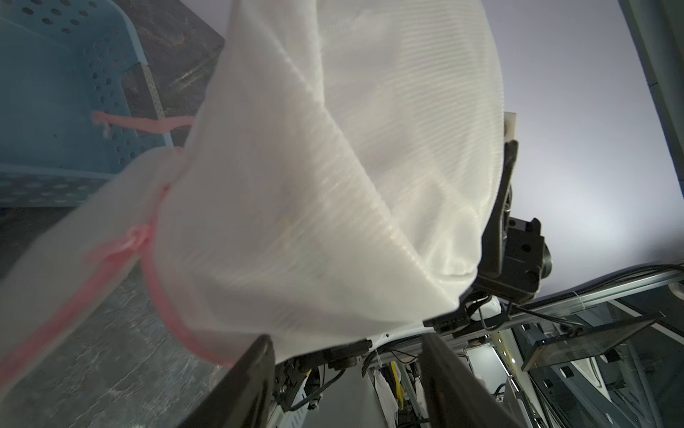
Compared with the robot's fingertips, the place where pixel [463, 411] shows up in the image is lower.
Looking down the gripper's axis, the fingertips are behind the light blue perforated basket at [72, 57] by 0.270 m.
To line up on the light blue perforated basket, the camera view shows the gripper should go up.
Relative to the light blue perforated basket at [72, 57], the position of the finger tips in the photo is lower.
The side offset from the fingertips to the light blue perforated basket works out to 0.324 m to the left.
